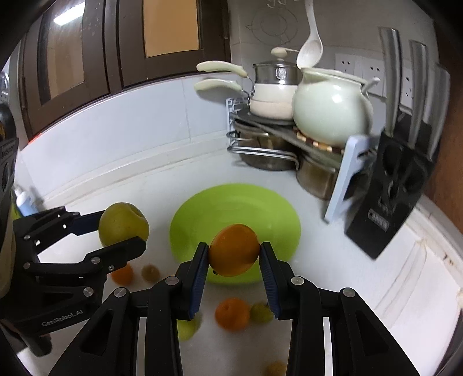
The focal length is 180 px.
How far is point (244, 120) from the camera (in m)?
0.412
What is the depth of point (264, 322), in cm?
17.1
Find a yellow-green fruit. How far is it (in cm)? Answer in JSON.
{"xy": [123, 222], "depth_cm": 12.4}
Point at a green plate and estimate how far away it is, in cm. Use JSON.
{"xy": [219, 206], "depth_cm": 34.6}
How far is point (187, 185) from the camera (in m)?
0.422
